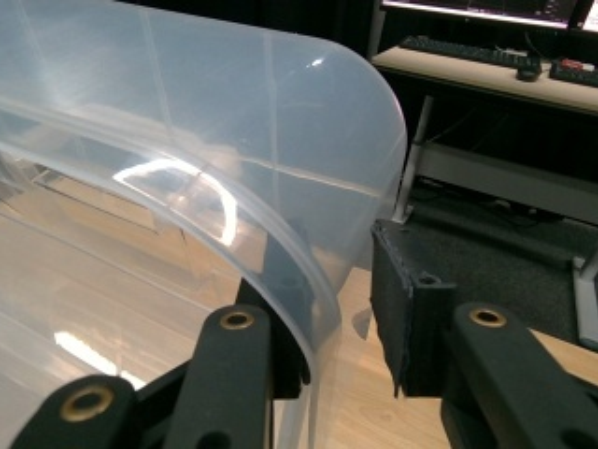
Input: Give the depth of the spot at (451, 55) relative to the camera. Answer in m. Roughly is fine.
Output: 1.24 m
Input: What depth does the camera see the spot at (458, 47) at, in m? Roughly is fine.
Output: 1.31 m
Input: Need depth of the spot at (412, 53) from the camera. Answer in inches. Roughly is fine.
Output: 49 in
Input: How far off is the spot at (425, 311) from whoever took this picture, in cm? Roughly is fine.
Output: 7 cm
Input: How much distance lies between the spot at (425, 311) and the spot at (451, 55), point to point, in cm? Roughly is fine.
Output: 137 cm
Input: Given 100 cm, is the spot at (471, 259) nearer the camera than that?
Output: no
